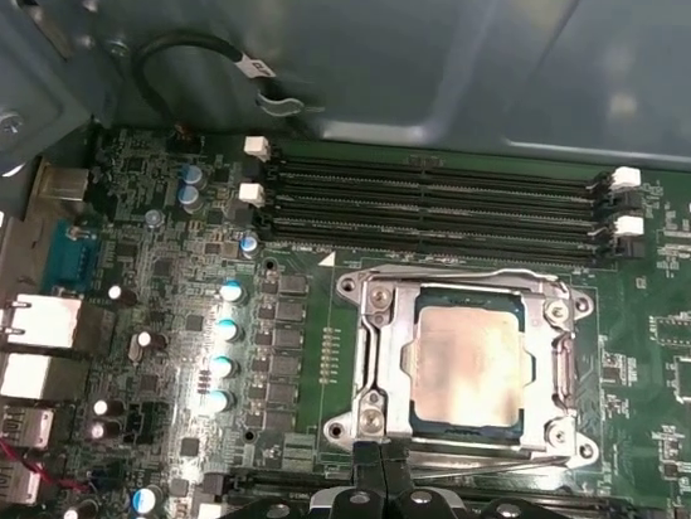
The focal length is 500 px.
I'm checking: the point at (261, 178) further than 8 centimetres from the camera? yes
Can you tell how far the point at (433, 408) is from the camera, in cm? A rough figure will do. 18 centimetres.
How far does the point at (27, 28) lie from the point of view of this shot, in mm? 131 millimetres.
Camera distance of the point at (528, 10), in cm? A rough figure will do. About 14 centimetres from the camera.
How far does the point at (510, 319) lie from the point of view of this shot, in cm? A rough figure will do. The depth is 19 centimetres.
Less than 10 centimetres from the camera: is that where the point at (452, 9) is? no
